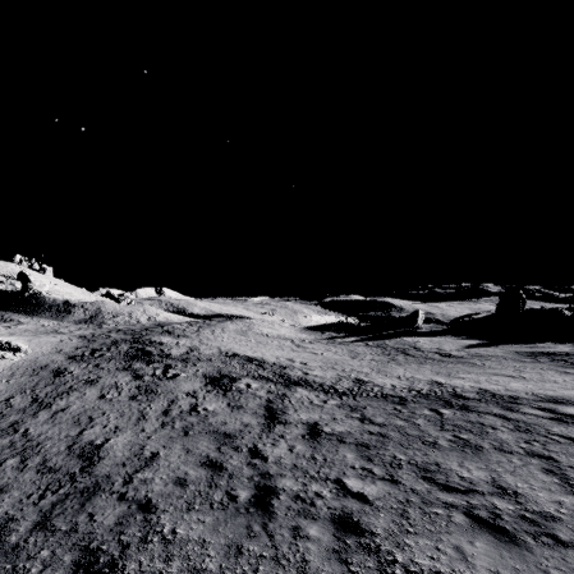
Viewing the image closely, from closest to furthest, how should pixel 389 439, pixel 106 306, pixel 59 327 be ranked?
pixel 389 439
pixel 59 327
pixel 106 306

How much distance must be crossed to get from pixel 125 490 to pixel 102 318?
4436cm

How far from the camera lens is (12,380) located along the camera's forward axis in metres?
20.3

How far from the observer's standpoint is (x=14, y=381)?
2007 cm

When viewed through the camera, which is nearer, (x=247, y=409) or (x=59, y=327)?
(x=247, y=409)

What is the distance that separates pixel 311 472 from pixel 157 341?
77.9 feet

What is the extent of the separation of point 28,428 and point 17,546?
7.88 m

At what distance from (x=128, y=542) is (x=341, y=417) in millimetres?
8471

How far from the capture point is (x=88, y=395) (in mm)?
17821

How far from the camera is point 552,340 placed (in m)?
37.9

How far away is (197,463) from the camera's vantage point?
418 inches

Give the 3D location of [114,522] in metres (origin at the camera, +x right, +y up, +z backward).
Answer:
(-3.38, -4.59, -7.96)

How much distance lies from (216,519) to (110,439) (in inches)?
256

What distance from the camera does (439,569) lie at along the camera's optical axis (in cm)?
617

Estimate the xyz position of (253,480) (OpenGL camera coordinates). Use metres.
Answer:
(-0.78, -4.45, -9.48)

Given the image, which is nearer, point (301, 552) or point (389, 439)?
point (301, 552)

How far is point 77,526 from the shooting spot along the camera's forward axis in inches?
312

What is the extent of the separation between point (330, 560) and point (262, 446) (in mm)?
5219

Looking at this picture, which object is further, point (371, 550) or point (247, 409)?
point (247, 409)

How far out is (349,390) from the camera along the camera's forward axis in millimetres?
18441

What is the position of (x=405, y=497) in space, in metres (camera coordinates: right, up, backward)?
(2.35, -4.21, -8.35)

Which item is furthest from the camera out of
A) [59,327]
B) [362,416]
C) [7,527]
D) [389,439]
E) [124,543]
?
[59,327]

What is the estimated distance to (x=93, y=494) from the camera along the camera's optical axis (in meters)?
9.24
